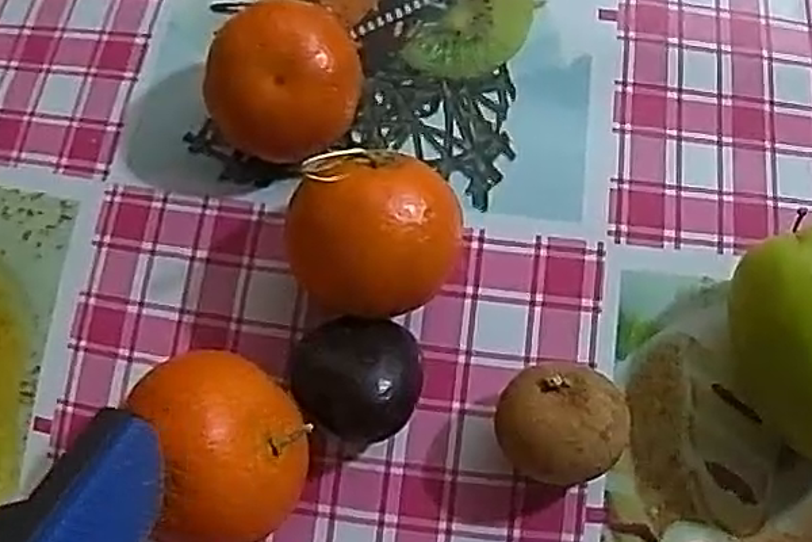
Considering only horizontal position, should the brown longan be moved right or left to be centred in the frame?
left
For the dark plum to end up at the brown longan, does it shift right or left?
right
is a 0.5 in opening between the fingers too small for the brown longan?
Yes.
